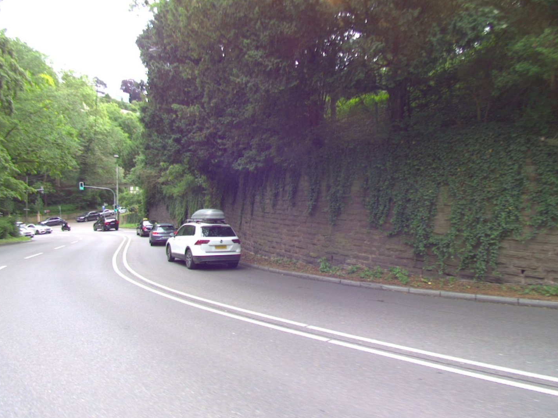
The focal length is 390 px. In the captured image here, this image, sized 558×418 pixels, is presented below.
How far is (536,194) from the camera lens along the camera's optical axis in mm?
8366

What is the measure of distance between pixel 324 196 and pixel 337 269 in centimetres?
227

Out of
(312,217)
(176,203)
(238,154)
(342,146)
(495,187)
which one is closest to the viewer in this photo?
(495,187)

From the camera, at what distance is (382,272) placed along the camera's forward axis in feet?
33.9

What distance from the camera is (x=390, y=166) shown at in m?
10.5

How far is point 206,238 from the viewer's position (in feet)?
40.5

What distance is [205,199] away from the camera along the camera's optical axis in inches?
945

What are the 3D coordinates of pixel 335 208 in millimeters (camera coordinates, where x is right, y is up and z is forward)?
(1672, 9, 11734)

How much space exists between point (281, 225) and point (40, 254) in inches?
468

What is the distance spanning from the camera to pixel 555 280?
26.4ft

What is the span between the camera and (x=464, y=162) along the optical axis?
9300 mm

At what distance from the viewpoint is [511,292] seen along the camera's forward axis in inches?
320

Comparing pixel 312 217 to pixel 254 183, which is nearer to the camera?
pixel 312 217

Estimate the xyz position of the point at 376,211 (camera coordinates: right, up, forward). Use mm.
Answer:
(2628, -68, 10735)

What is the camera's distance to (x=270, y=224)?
583 inches

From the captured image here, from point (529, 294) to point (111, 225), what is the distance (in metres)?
45.5

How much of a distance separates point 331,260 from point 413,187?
325 cm

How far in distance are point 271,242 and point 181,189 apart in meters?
24.1

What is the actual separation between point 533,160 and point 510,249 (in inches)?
74.2

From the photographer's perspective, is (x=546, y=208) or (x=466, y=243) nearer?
(x=546, y=208)

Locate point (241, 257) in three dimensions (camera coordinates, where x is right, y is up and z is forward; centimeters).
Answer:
(-123, -153, 1267)

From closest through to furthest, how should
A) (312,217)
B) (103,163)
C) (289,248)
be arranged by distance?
(312,217) → (289,248) → (103,163)

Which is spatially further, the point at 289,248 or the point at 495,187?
the point at 289,248
